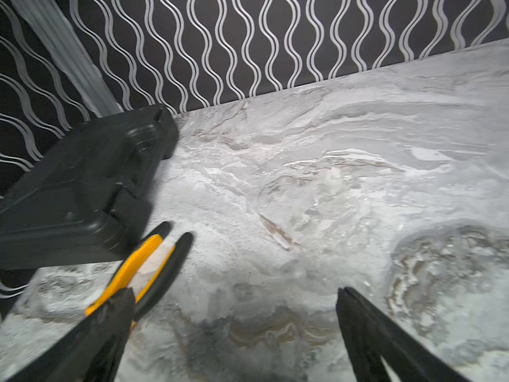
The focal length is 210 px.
Along the gripper's axis, how far is the black case located at (71, 215) ahead of the jaws (cm)? No need to be exact.
Answer:
~11 cm
left or right of the jaws: the black case located at (71, 215)
Answer:
Left
